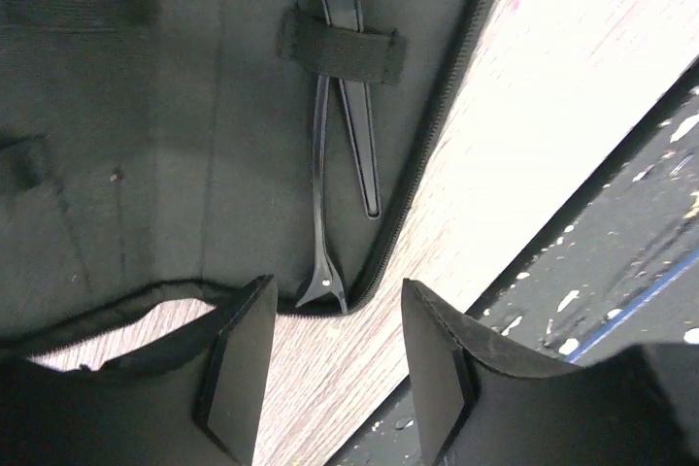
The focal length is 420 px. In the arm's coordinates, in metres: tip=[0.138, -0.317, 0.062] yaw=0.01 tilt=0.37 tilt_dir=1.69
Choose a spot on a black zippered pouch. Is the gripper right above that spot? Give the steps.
Black zippered pouch: at (125, 133)
Where the gripper would land: (341, 224)
Gap right in the image ≈ -0.083 m
Gap up in the image ≈ 0.045 m
Image right, in the arm's axes = (cos(yaw), sin(yaw)) = (cos(0.01), sin(0.01)) = (1.000, 0.010)
Image up, in the arm's axes = (-sin(yaw), cos(yaw)) = (-0.010, 1.000)
Move = gap right × image right + gap up × image up = -0.083 × (1.000, 0.010) + 0.045 × (-0.010, 1.000) = (-0.083, 0.044) m
New position = tip + move = (0.138, -0.317) + (-0.083, 0.044) = (0.055, -0.273) m
Length of the move = √((-0.083)² + 0.044²) = 0.094 m
Lined up (within 0.02 m)? 0.094 ≥ 0.02, so no
